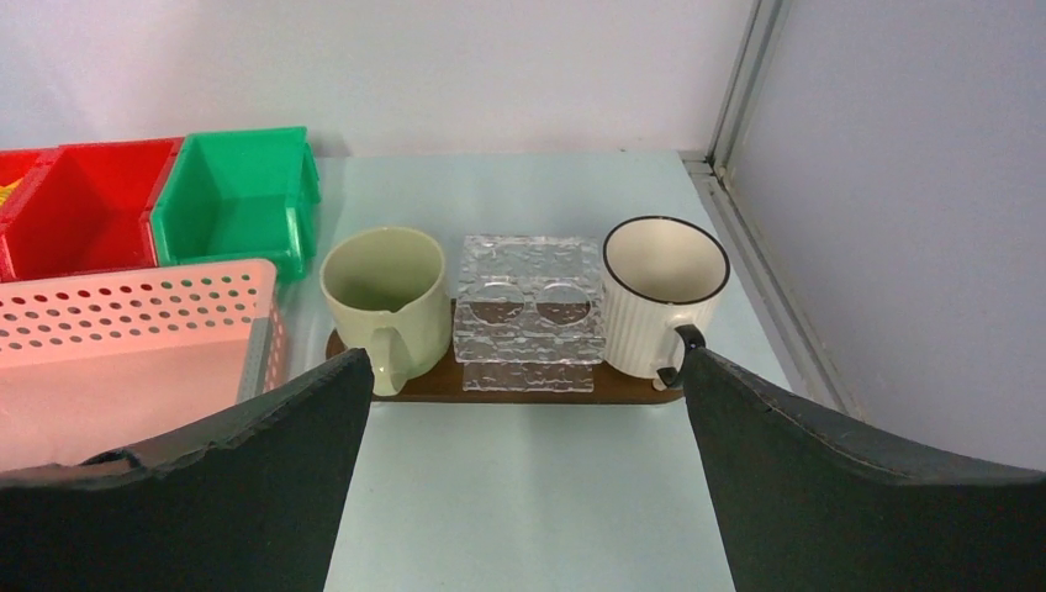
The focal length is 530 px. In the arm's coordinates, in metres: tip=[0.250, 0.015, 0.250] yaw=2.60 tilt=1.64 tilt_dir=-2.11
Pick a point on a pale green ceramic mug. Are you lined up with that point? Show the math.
Pale green ceramic mug: at (385, 296)
Spot straight below the gripper: below the image
Offset right in the image ≈ -0.115 m
Offset up in the image ≈ 0.204 m
Image right, in the arm's axes = (cos(yaw), sin(yaw)) = (cos(2.60), sin(2.60)) = (-0.857, 0.516)
Image up, in the arm's axes = (-sin(yaw), cos(yaw)) = (-0.516, -0.857)
Move = offset right * image right + offset up * image up = -0.115 * (-0.857, 0.516) + 0.204 * (-0.516, -0.857) = (-0.007, -0.234) m
Target = tip + move = (0.250, 0.015) + (-0.007, -0.234) = (0.243, -0.219) m
Distance to move = sqrt((-0.007)^2 + (-0.234)^2) = 0.234 m
Lined up (within 0.02 m)? 0.234 >= 0.02, so no
